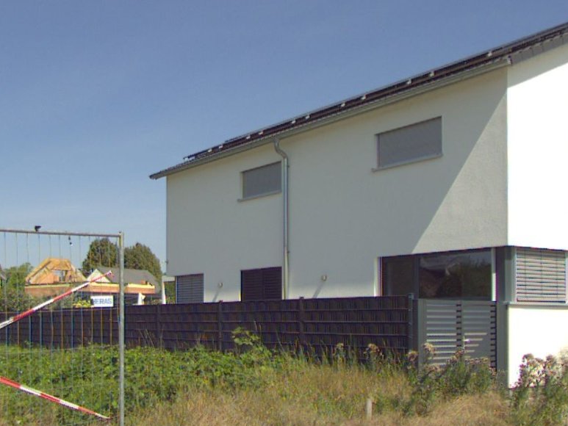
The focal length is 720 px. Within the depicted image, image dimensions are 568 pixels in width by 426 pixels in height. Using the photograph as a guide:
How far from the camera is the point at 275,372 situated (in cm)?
1002

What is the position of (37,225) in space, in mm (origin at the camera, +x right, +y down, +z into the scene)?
(-1918, 73, 5450)

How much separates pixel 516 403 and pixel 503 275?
17.4ft

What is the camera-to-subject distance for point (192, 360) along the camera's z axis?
996 cm

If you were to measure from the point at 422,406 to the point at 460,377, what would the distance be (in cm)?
68

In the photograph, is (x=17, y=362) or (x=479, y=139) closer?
(x=479, y=139)

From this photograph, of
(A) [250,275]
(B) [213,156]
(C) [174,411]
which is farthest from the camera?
(B) [213,156]

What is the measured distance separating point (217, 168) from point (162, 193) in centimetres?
264

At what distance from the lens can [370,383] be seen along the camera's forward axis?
10.4 m

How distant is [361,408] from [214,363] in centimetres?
222

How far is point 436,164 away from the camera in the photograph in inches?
579

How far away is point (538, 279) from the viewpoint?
1441 cm

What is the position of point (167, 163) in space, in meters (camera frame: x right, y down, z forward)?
(-3.39, -1.41, 21.08)

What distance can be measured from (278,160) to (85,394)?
8709 millimetres

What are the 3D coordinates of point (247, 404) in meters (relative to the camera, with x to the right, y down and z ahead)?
(-0.40, 2.04, 7.99)

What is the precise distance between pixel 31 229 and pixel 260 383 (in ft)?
14.8

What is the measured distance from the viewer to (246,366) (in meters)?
10.2

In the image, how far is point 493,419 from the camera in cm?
836

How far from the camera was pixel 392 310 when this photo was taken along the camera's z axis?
12.0 metres

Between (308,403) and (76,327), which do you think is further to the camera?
(76,327)

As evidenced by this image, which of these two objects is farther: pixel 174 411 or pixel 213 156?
pixel 213 156

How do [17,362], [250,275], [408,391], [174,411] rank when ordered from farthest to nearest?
[250,275]
[17,362]
[408,391]
[174,411]

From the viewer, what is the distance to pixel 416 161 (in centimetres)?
1505
